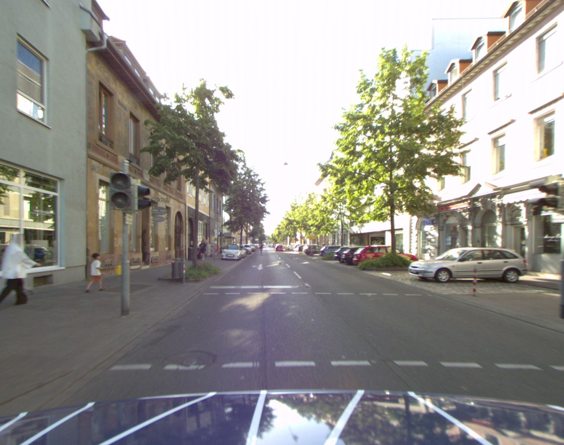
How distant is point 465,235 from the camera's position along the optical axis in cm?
1965

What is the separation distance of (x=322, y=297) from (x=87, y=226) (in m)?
8.64

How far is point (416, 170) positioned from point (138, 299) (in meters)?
12.4

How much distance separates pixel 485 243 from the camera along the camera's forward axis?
1792 cm

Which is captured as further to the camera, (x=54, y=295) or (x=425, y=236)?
(x=425, y=236)

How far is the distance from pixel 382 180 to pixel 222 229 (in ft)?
91.7

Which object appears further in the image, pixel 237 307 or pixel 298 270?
pixel 298 270

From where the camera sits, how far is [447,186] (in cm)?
2119

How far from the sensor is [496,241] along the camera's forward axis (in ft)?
56.0

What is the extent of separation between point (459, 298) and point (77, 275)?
40.2ft

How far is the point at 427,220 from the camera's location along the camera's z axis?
22.5m

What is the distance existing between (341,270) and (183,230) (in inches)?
487

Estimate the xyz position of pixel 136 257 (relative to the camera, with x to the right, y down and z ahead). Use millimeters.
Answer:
(-7198, 1729, 13593)

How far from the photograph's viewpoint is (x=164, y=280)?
1124cm

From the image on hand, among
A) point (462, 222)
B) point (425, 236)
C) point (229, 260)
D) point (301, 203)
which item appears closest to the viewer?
point (462, 222)

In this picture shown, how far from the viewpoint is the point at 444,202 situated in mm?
20883

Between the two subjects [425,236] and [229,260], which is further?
[229,260]

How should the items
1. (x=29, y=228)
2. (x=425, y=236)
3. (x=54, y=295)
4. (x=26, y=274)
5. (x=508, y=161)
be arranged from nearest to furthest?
(x=26, y=274) < (x=54, y=295) < (x=29, y=228) < (x=508, y=161) < (x=425, y=236)

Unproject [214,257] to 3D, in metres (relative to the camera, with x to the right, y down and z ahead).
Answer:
(-7.27, 3.75, 29.77)

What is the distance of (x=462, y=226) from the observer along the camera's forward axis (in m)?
19.7

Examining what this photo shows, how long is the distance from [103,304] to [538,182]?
18.0 m

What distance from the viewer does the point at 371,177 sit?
2056cm

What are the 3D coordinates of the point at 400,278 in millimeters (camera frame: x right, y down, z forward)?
(5665, 2753, 14123)
